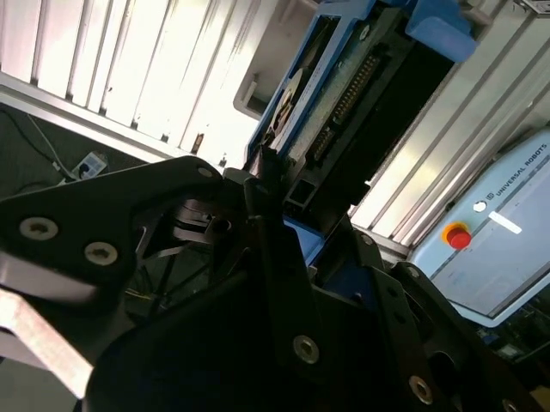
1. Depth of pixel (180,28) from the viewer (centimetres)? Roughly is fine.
38 cm
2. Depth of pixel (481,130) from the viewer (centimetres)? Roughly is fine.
44 cm
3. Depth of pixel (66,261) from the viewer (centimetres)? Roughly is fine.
6 cm
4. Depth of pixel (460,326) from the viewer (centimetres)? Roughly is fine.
10 cm
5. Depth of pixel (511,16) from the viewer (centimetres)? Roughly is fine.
38 cm
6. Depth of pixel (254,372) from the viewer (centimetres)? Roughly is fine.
6 cm
